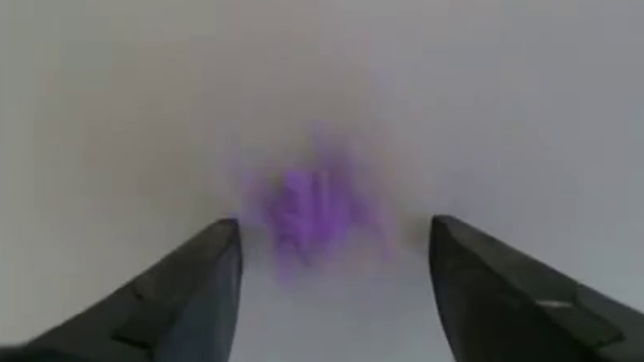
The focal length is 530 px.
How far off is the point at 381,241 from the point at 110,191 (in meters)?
0.06

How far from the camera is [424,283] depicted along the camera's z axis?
125 millimetres

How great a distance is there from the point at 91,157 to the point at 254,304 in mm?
49

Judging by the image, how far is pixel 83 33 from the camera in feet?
0.36

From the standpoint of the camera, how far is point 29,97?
11.0 cm

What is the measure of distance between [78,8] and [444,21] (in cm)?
8.0

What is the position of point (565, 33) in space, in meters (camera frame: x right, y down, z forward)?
(0.054, -0.033, 0.119)

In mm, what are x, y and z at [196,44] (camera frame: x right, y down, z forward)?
(-27, -30, 112)

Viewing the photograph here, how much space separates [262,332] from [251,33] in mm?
68

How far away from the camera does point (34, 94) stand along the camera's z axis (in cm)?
11.0

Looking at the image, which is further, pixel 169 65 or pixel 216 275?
pixel 169 65

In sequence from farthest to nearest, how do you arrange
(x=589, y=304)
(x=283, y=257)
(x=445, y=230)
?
(x=283, y=257)
(x=445, y=230)
(x=589, y=304)

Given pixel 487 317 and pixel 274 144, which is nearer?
pixel 487 317

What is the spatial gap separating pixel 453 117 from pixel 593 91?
0.03 meters

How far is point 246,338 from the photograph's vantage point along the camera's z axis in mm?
123

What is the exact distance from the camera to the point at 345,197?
12.0 centimetres

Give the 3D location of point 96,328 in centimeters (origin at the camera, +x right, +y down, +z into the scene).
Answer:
(-2.6, 1.7, 6.0)

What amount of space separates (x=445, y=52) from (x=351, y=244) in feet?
0.16

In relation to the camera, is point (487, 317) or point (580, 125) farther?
point (580, 125)

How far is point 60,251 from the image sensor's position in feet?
0.38

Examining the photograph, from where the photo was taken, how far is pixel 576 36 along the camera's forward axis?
0.391 ft

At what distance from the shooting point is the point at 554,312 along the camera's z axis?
6.8cm

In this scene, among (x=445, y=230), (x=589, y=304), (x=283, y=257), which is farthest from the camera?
(x=283, y=257)
